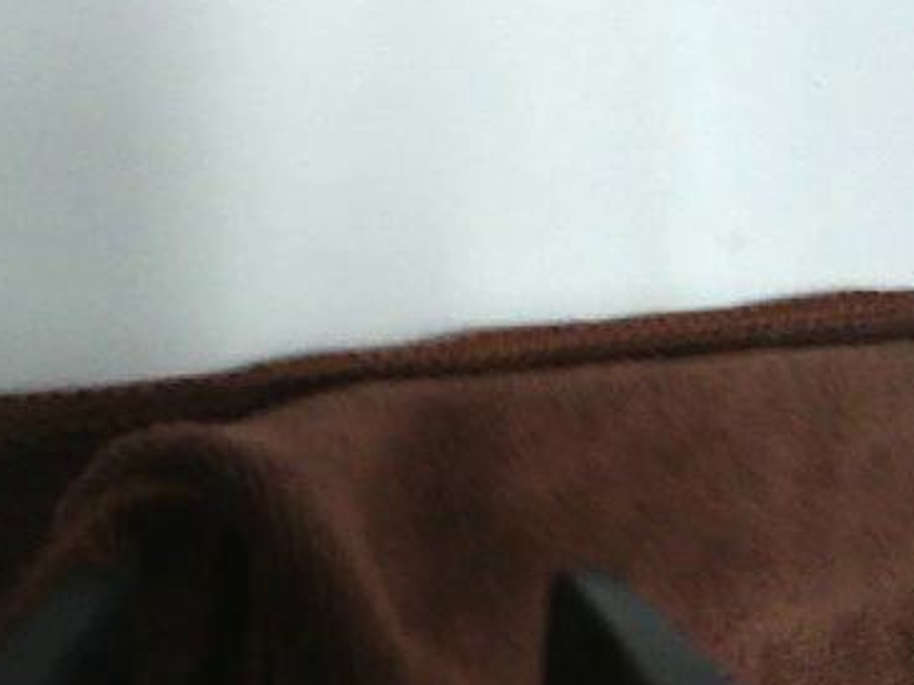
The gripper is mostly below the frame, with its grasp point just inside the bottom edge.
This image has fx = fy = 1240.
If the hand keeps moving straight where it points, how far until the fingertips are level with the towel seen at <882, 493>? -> 7.5 centimeters
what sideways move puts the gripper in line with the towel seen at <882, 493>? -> Right 8.7 centimeters
